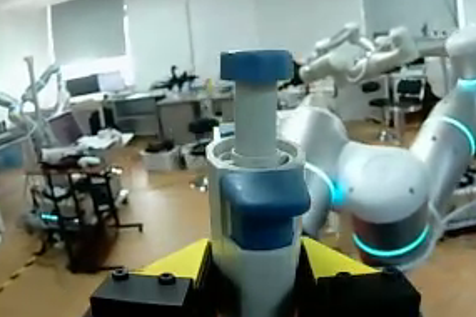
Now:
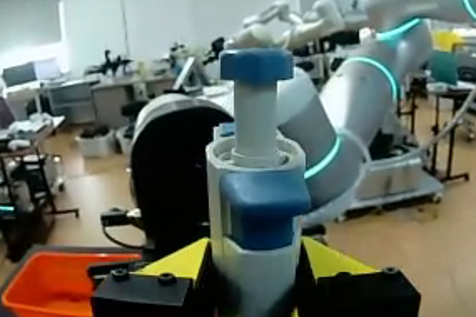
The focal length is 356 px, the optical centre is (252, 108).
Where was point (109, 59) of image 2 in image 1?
[175, 74]
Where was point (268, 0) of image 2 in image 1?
[336, 21]
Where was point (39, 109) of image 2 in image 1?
[103, 121]
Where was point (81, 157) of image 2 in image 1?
[144, 171]
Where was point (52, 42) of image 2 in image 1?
[117, 55]
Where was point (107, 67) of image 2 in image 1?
[173, 83]
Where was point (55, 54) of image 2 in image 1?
[120, 67]
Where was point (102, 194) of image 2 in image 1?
[166, 209]
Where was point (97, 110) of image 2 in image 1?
[162, 125]
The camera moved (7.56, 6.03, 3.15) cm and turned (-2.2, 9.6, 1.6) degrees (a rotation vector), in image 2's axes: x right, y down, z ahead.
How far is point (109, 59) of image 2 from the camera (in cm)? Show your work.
Same point in image 1: (175, 74)
Lens distortion: too large to triangulate
Depth by eye ≈ 432.8 cm
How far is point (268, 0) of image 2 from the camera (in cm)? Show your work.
Same point in image 1: (336, 21)
Lens distortion: small
Without the rotation = (336, 21) rotated by (2.2, -9.6, -1.6) degrees = (273, 7)
Shift in y = 7 − 0 = 7 px, too small to triangulate
Depth by eye ≈ 509.2 cm
